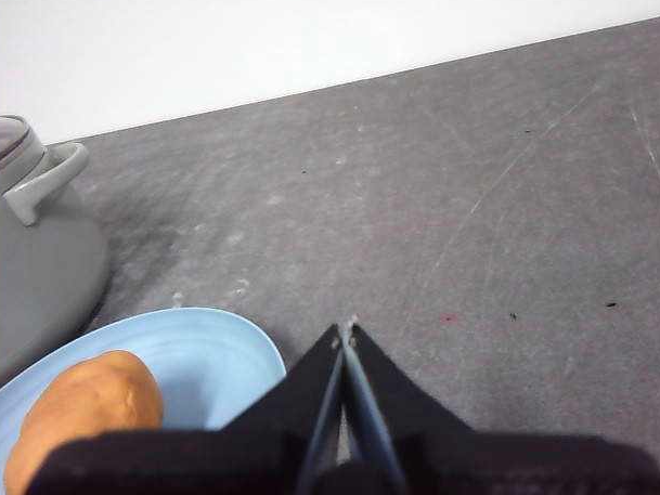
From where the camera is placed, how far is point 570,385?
23.7cm

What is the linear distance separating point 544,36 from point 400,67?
0.199 m

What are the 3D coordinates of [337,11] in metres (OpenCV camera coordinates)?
(0.011, -0.327, 0.675)

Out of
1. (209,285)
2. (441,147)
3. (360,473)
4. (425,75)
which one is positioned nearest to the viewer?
(360,473)

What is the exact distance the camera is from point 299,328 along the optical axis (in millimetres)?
320

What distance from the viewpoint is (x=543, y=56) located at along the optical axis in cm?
62.1

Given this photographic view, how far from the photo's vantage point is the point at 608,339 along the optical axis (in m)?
0.252

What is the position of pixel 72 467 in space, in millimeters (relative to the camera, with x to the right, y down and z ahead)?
(-27, 23, 53)

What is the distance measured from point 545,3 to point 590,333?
55.0cm

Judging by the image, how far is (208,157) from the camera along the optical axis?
62.2cm

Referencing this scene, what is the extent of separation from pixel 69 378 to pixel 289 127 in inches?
18.16

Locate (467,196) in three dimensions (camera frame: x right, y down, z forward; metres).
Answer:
(0.113, -0.042, 0.397)

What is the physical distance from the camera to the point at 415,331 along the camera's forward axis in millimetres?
291

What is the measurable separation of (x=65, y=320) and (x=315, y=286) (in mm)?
171

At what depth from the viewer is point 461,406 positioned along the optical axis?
9.57 inches

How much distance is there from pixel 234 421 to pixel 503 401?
19.3 centimetres

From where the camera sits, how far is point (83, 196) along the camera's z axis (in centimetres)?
61.4

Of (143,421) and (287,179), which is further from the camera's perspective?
(287,179)

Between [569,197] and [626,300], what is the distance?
113 millimetres

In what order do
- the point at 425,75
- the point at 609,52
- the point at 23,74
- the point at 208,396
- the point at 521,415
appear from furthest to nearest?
the point at 23,74 → the point at 425,75 → the point at 609,52 → the point at 208,396 → the point at 521,415

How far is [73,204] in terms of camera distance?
0.360 meters

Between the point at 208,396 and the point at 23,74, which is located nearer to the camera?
the point at 208,396

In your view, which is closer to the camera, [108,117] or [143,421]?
[143,421]
